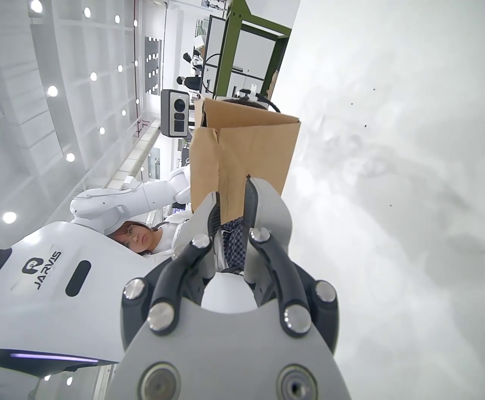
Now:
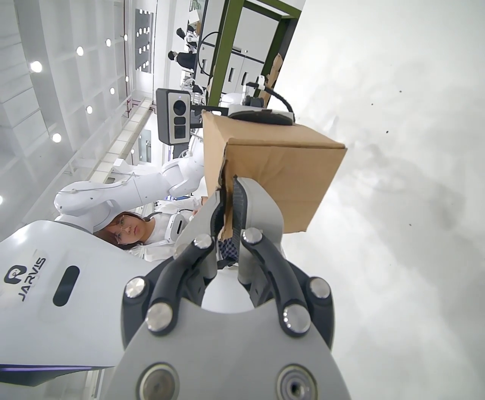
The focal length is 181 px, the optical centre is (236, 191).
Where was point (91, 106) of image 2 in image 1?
[103, 127]
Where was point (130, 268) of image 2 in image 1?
[137, 266]
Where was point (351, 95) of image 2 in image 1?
[335, 96]
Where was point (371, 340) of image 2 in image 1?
[369, 323]
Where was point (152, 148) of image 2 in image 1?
[161, 165]
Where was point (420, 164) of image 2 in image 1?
[396, 148]
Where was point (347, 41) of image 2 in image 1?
[329, 50]
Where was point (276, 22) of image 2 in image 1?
[273, 42]
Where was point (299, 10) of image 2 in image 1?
[290, 29]
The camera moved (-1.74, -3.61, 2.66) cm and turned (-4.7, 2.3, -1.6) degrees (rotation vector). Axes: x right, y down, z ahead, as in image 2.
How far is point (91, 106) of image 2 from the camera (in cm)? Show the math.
In image 1: (103, 127)
Lens distortion: too large to triangulate
Depth ≈ 449.0 cm
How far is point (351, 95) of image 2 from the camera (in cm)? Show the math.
In image 1: (335, 96)
Lens distortion: too large to triangulate
Depth ≈ 28.8 cm
